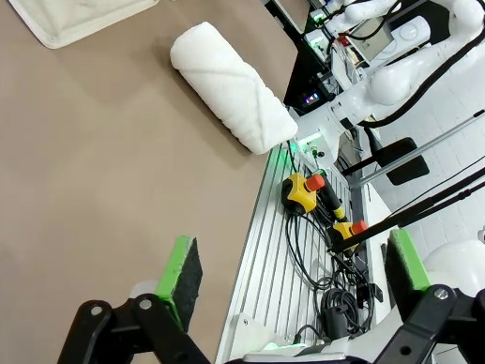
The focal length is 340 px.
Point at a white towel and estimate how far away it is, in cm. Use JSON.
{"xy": [228, 85], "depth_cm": 45.8}
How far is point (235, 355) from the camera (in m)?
0.445
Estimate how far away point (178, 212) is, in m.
0.343
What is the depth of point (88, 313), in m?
0.082
